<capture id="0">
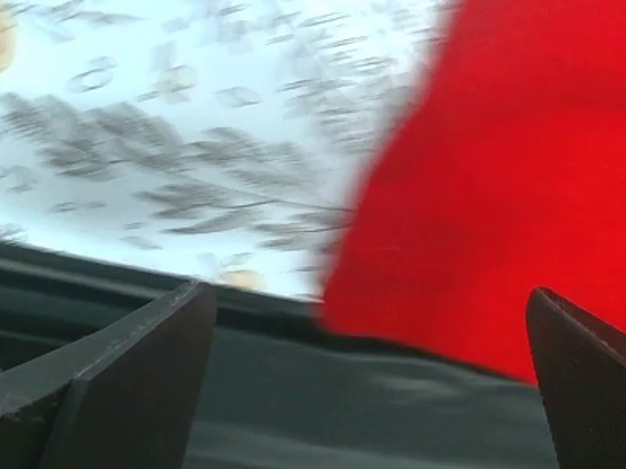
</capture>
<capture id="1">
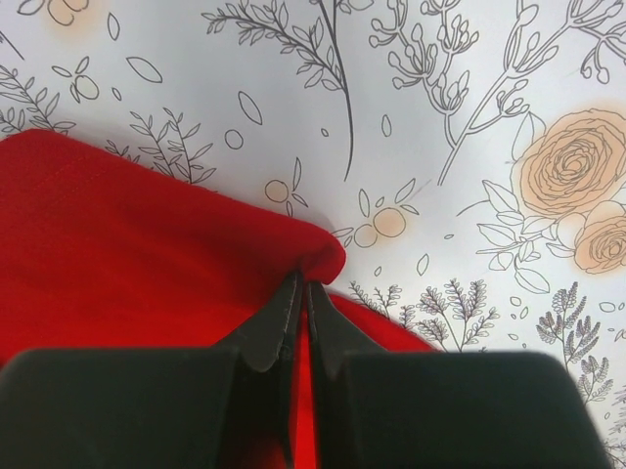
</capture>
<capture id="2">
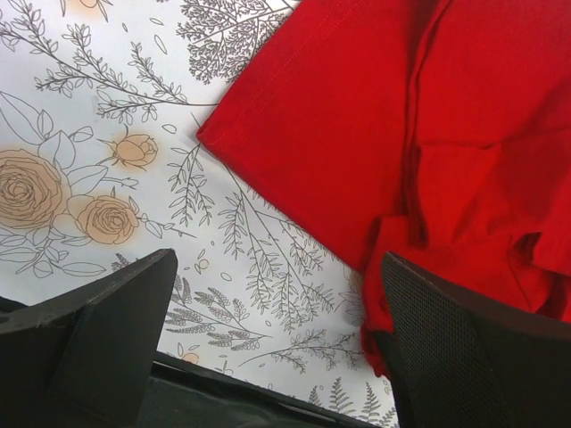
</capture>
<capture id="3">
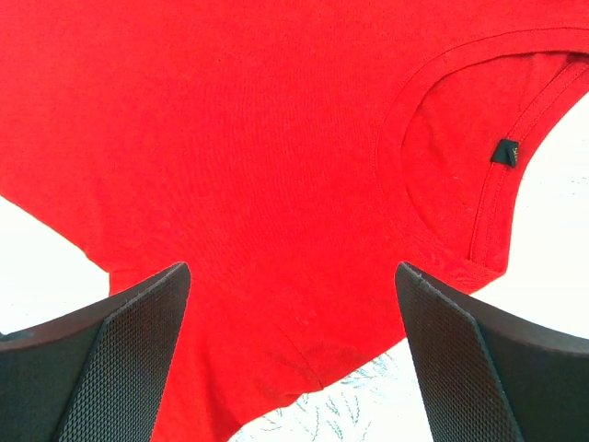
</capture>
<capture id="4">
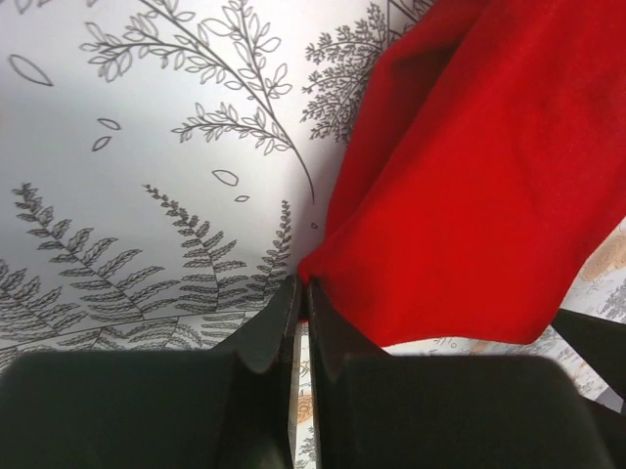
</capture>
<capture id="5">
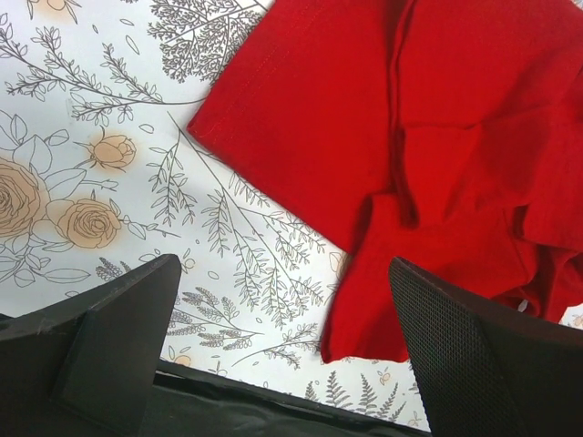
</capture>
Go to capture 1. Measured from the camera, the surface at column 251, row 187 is 5.2 in away.
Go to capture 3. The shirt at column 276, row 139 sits 11.0 in from the camera.
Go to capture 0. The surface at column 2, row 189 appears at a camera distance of 7.3 in.
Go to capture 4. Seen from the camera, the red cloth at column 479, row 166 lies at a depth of 5.9 in.
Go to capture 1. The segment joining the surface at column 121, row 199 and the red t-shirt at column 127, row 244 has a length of 0.7 in.
